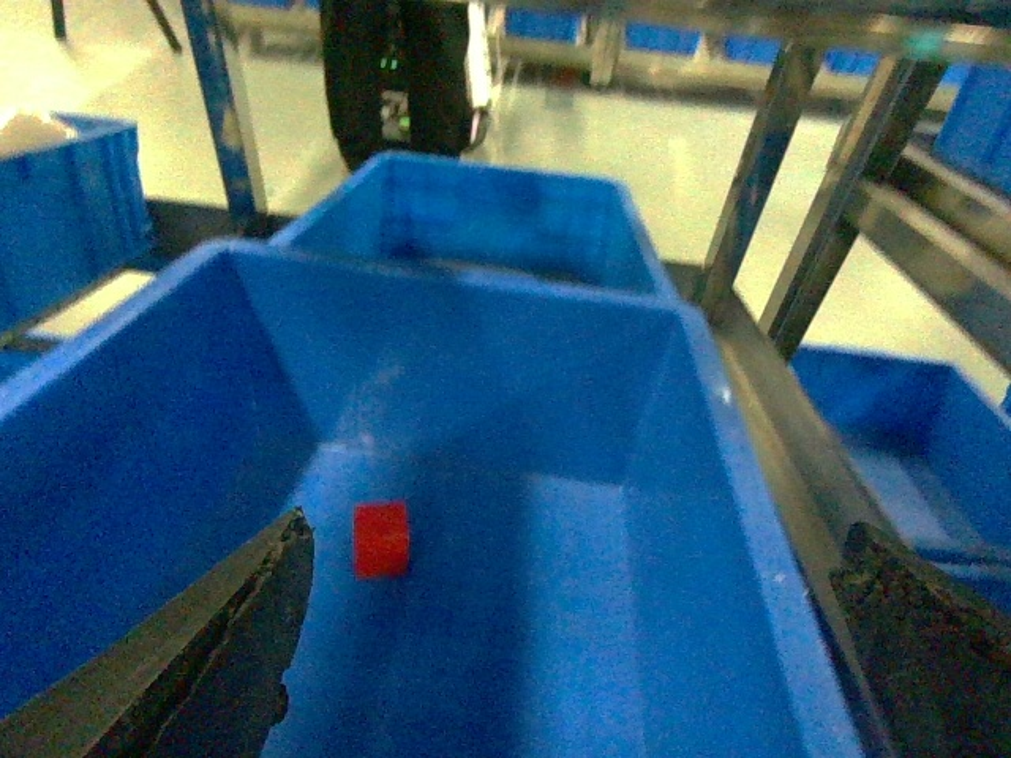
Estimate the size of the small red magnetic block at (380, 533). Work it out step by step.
Physical size ≈ 5.0 cm
Endpoints: (379, 503), (382, 576)
Size in the image = √((382 − 379)² + (576 − 503)²) = 73 px
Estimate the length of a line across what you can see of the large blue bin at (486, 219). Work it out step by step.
Physical size ≈ 33.3 cm
Endpoints: (324, 200), (648, 238)
Size in the image = √((648 − 324)² + (238 − 200)²) = 326 px
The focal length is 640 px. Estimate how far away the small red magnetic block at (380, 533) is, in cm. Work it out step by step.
Distance = focal length × physical size / size in the image = 640 × 5.0 / 73 = 43.8 cm
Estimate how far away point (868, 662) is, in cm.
9.1
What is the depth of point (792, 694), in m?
0.21
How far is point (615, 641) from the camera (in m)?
0.42
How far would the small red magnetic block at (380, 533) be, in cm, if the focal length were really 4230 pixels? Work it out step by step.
Distance = focal length × physical size / size in the image = 4230 × 5.0 / 73 = 289.7 cm
